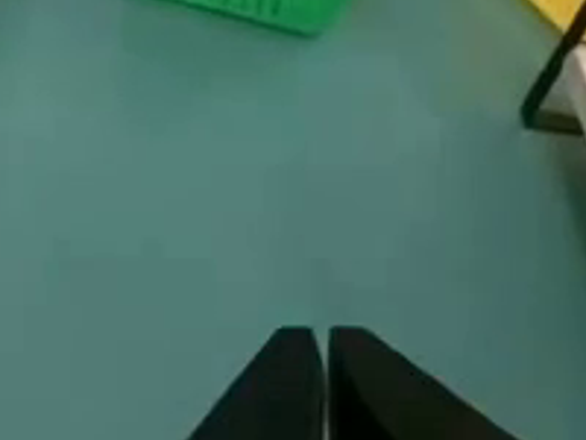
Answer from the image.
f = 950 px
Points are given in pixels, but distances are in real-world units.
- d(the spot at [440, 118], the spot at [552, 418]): 0.139 m
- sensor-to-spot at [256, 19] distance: 0.415 m
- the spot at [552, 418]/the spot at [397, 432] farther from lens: the spot at [552, 418]
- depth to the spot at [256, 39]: 0.410 m
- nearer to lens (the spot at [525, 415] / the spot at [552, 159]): the spot at [525, 415]
